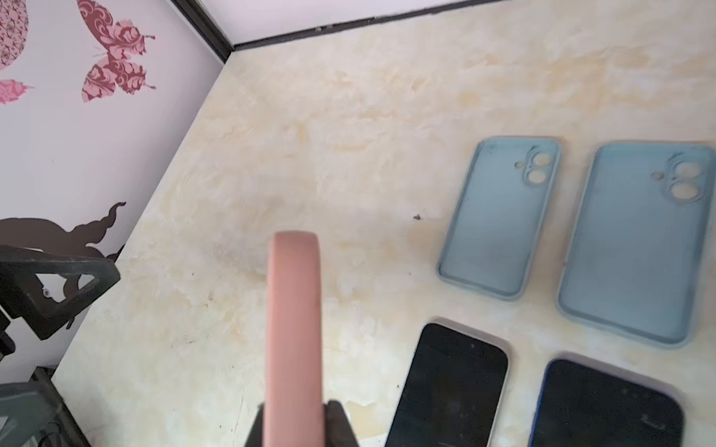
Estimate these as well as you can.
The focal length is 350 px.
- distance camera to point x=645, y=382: 272 mm
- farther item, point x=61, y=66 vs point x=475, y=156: Point x=61, y=66
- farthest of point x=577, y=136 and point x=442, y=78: Point x=442, y=78
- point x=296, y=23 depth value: 669 mm
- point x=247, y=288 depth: 443 mm
